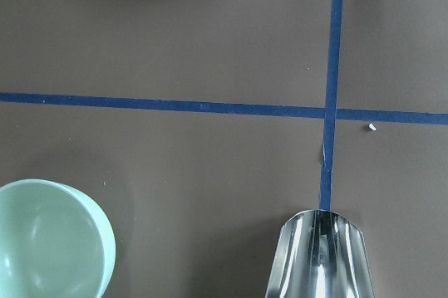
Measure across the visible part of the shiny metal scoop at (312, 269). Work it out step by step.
Physical size: about 8.3 cm
Edges: (272, 269), (368, 269)
Apparent size = 368 - 272 = 96 px
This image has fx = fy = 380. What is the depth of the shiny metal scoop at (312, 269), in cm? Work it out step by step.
Distance = focal length * physical size / apparent size = 380 * 8.3 / 96 = 32.9 cm
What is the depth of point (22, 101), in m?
0.391
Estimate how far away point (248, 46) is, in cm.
36.7
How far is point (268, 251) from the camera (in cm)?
35.4
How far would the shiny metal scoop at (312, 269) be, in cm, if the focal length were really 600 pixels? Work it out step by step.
Distance = focal length * physical size / apparent size = 600 * 8.3 / 96 = 51.9 cm
